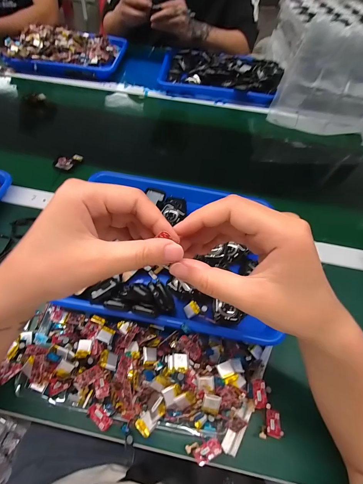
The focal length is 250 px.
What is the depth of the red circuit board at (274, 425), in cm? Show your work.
Opposite edges: (270, 408), (276, 439)
Real size ~ 3.6 cm
Size in the image = sqrt((276 - 270)**2 + (439 - 408)**2) = 32 px
Distance = focal length * real size / size in the image = 250 * 3.6 / 32 = 28.1 cm
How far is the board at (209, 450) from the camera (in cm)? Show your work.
Opposite edges: (194, 461), (219, 443)
Real size ~ 3.3 cm
Size in the image = sqrt((219 - 194)**2 + (461 - 443)**2) = 31 px
Distance = focal length * real size / size in the image = 250 * 3.3 / 31 = 26.6 cm
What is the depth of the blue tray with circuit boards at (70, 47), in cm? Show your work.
Opposite edges: (1, 47), (122, 60)
Real size ~ 36.7 cm
Size in the image = sqrt((122 - 1)**2 + (60 - 47)**2) = 122 px
Distance = focal length * real size / size in the image = 250 * 36.7 / 122 = 75.2 cm
